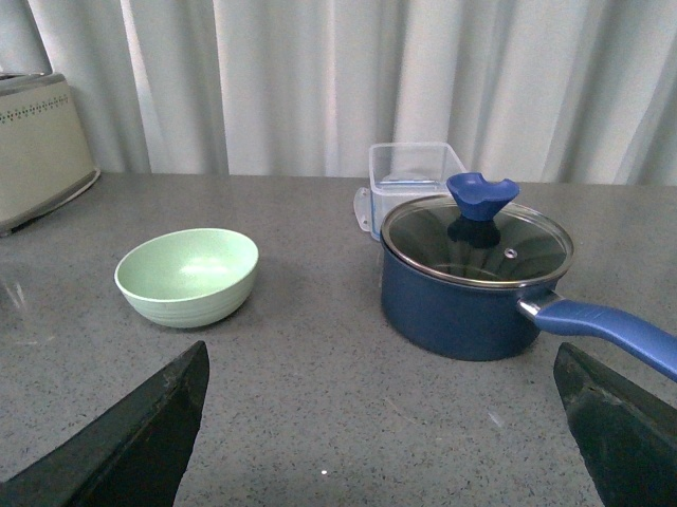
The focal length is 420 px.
Operator: If the camera's axes are x right, y down, z forward, what are the coordinates of the long handle relative to the camera, in cm?
Robot: 15.6, 4.1, 29.9
